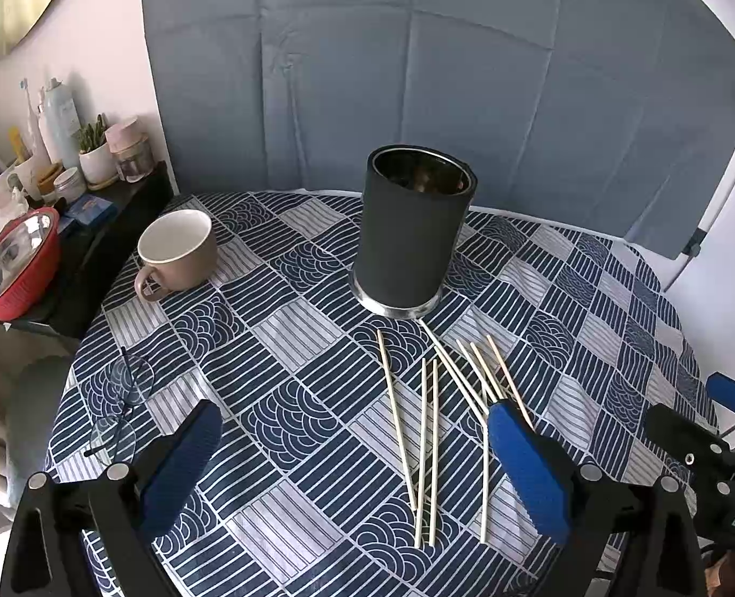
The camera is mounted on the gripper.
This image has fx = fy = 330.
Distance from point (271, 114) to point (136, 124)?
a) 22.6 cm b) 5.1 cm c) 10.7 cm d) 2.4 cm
a) 22.6 cm
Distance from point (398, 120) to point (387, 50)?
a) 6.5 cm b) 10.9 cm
b) 10.9 cm
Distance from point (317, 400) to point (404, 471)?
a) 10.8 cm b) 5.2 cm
a) 10.8 cm
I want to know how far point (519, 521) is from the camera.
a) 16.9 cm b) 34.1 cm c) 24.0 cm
c) 24.0 cm
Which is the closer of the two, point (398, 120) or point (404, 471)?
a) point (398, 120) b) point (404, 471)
b) point (404, 471)
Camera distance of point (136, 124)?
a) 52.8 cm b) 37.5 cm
b) 37.5 cm
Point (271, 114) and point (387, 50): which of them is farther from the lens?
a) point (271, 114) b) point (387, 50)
a) point (271, 114)
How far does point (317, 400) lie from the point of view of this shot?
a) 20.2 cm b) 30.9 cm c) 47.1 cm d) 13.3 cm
b) 30.9 cm
